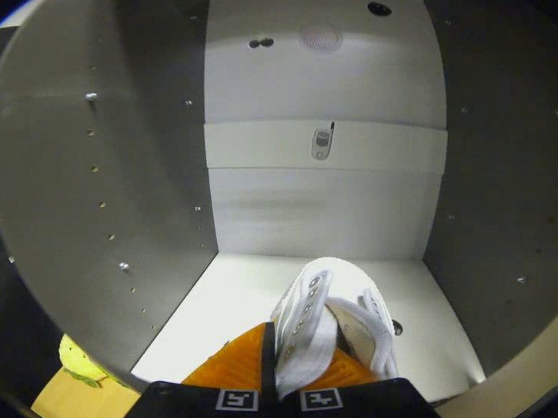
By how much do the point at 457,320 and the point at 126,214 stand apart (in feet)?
1.268

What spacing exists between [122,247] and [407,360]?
0.973ft

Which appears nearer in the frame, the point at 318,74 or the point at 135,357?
the point at 135,357

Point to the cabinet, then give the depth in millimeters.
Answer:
(92,184), 155 millimeters

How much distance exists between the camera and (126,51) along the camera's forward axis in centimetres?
15.5

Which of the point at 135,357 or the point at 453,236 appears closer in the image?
the point at 135,357

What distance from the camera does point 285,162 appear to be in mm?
337

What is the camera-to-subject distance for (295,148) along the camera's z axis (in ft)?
1.079

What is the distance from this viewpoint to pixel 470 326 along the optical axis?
19.6 cm

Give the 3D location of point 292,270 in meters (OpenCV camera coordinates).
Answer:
(0.020, 0.102, 0.355)

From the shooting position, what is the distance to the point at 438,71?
0.836 feet

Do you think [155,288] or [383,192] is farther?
[383,192]

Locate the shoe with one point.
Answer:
(326, 314)

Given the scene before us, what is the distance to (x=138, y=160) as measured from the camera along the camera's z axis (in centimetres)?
21.0

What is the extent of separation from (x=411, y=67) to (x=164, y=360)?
19.71 inches

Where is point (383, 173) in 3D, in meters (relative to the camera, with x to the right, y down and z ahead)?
(0.144, -0.057, 0.324)

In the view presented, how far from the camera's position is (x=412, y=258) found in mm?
368

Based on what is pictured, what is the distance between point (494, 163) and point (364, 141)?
0.173 metres

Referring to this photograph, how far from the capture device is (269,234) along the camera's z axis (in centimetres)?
38.1
